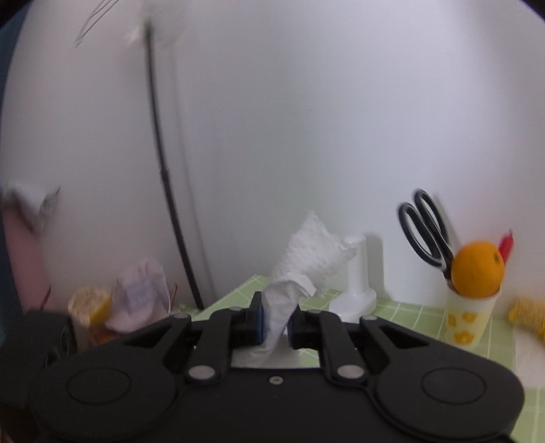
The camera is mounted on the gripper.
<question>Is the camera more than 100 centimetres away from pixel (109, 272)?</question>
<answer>No.</answer>
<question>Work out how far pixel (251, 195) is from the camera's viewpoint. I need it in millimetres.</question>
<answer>Around 519 millimetres.</answer>
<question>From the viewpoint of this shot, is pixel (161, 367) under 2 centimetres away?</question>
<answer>No.</answer>
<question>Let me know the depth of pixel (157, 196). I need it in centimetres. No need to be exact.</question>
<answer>Around 68 centimetres.</answer>
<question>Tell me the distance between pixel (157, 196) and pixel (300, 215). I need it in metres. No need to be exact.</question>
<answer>Around 0.46 metres.</answer>
